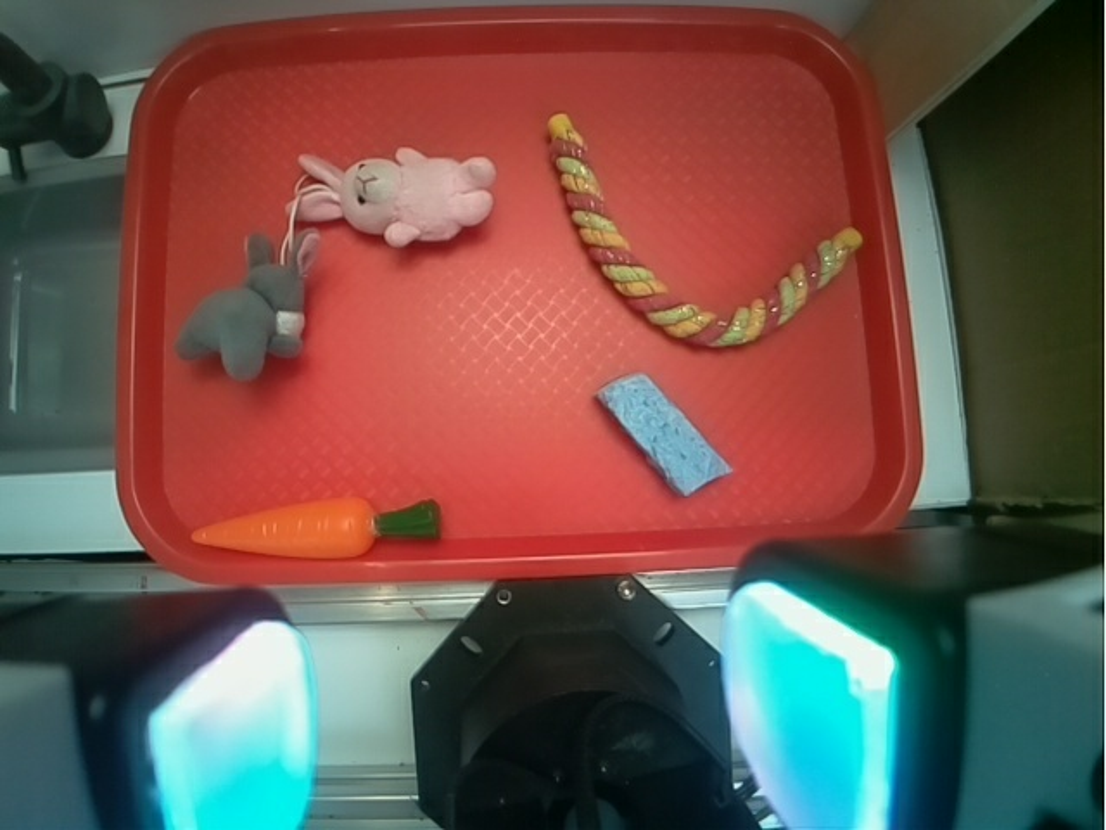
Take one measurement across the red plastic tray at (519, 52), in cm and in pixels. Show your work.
True size: about 42.4 cm
Edge pixels: (120, 306), (902, 280)
Size in pixels = sqrt((902 - 120)^2 + (306 - 280)^2) = 782 px
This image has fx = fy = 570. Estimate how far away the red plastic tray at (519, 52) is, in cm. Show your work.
Depth = focal length * true size / size in pixels = 570 * 42.4 / 782 = 30.9 cm
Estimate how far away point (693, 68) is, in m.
0.324
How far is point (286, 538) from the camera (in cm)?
26.8
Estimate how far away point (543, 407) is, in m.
0.305
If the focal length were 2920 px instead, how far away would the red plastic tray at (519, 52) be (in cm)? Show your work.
Depth = focal length * true size / size in pixels = 2920 * 42.4 / 782 = 158.3 cm
